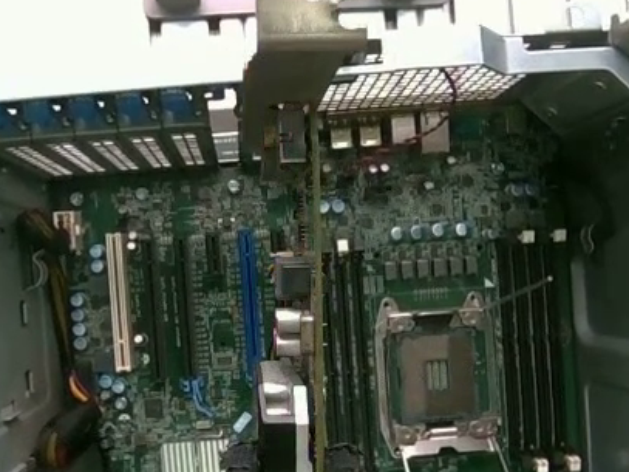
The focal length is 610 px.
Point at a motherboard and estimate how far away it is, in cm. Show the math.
Location: (445, 313)
Opposite edges: (78, 360), (570, 321)
Span in pixels = sqrt((570 - 78)^2 + (360 - 321)^2) = 494 px
Physical span ≈ 31.8 cm
Depth = focal length * physical span / span in pixels = 610 * 31.8 / 494 = 39.3 cm
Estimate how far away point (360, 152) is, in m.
0.388
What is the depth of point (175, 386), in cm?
39.1
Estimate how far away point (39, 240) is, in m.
0.327
